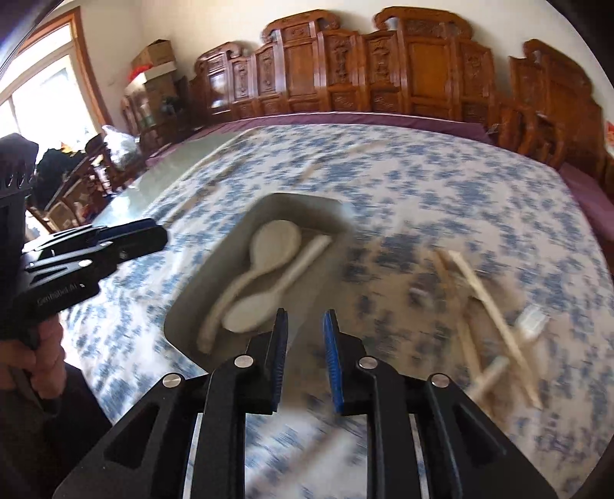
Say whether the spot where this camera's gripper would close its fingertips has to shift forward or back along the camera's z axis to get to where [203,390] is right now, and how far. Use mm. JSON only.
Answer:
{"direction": "back", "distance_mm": 64}

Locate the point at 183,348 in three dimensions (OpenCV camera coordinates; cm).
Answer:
(-12.0, 8.7, 19.7)

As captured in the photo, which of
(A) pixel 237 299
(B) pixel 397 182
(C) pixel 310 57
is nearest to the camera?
(A) pixel 237 299

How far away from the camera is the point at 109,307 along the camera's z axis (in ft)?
0.93

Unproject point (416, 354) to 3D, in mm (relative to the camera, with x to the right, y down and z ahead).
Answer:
(97, 83, 179)

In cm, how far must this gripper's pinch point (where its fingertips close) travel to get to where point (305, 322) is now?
9.6

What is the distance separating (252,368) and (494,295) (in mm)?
252

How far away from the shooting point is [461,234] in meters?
0.26

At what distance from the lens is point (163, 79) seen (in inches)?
49.42

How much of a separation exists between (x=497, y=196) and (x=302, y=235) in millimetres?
339

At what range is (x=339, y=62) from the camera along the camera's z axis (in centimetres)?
94.2

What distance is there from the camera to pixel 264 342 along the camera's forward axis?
0.299 ft

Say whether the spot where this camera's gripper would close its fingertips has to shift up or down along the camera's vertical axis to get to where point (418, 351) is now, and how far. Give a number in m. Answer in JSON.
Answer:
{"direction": "down", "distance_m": 0.045}

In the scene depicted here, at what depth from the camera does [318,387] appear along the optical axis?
0.18m

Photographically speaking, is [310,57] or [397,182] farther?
[310,57]

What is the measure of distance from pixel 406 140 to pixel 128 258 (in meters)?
0.56

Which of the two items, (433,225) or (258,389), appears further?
(433,225)

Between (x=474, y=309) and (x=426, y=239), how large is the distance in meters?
0.11

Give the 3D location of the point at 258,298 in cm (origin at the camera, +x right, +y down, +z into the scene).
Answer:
(-4.8, 4.0, 23.8)

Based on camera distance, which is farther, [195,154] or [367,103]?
[367,103]

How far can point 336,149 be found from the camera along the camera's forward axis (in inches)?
18.66

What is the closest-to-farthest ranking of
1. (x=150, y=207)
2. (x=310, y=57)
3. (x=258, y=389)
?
1. (x=258, y=389)
2. (x=150, y=207)
3. (x=310, y=57)

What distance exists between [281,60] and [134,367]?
62.61 inches

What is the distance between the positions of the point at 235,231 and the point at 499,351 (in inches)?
12.05

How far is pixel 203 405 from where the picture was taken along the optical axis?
0.06 meters

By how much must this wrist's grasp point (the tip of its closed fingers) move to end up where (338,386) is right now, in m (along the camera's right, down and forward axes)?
(0.009, 0.003, -0.064)

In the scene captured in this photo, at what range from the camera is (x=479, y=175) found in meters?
0.34
